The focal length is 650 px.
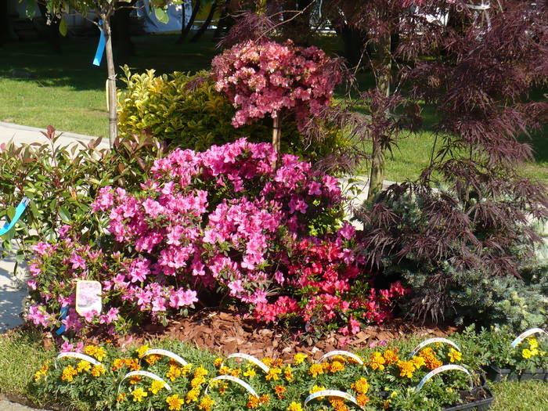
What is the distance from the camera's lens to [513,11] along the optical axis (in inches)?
130

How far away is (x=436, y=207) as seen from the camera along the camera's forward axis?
371 cm

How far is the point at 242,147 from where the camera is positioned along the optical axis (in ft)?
13.3

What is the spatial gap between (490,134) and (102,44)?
263 centimetres

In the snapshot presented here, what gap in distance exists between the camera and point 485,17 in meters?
3.71

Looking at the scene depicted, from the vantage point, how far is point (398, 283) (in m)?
3.91

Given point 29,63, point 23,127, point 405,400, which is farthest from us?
point 29,63

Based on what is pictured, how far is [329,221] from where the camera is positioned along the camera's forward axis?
4410 mm

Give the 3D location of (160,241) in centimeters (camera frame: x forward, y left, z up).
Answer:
(360, 62, -20)

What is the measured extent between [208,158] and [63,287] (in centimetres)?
114

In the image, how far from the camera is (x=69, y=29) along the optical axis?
32.3 meters

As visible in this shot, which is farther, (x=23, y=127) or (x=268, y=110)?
(x=23, y=127)

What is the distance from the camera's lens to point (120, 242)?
12.5 ft

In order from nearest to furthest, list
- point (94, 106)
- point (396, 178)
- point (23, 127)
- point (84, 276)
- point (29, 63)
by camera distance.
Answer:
point (84, 276) → point (396, 178) → point (23, 127) → point (94, 106) → point (29, 63)

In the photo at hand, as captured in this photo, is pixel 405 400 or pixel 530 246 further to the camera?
pixel 530 246

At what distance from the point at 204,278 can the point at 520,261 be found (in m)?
1.85

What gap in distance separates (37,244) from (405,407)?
222 cm

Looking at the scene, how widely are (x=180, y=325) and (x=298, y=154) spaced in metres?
1.84

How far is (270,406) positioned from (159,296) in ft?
2.98

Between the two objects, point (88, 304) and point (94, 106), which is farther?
point (94, 106)

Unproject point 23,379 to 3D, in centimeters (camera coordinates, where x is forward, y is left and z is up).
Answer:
(353, 136, -94)

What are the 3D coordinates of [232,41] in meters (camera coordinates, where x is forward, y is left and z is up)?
(4.63, 0.29, 1.16)

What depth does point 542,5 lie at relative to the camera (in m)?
3.28
